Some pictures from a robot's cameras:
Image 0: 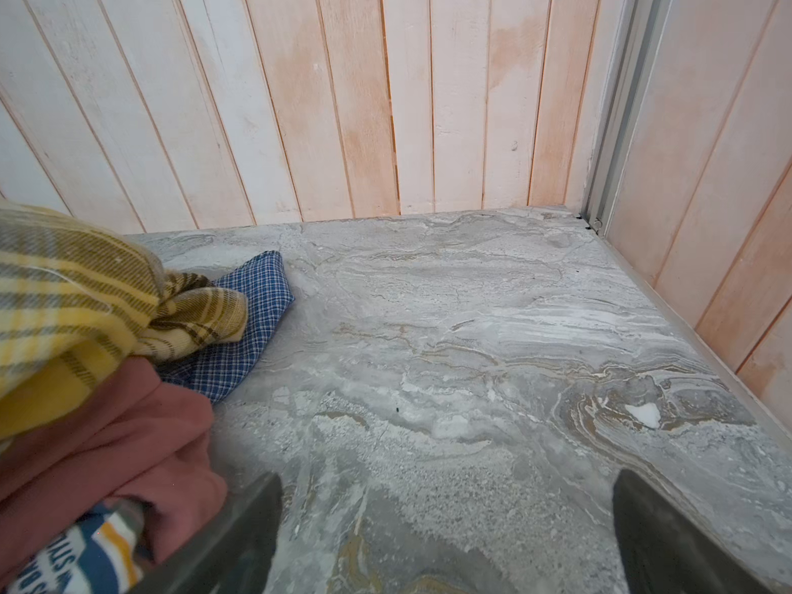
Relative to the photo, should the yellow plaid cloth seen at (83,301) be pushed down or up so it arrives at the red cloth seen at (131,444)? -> Down
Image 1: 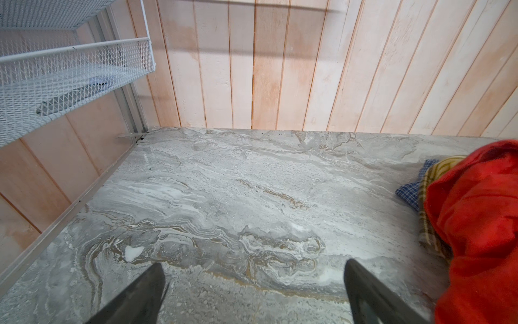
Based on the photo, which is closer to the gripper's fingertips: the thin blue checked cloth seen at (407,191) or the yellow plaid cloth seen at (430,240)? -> The yellow plaid cloth
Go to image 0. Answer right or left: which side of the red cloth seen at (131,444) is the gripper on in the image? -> Right
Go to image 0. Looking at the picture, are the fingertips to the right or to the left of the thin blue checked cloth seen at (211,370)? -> Right
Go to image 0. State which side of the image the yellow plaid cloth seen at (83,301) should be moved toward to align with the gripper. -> Right
